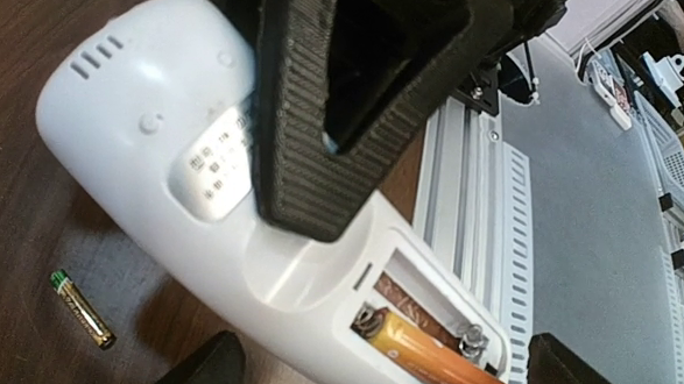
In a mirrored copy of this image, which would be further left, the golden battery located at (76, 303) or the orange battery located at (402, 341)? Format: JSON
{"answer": "the orange battery"}
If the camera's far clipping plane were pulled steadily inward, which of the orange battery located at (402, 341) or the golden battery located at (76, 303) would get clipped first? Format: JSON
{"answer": "the golden battery"}
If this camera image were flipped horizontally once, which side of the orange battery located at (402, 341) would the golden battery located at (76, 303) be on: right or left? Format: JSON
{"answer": "right"}
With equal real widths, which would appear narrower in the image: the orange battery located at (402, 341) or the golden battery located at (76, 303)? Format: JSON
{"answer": "the golden battery"}
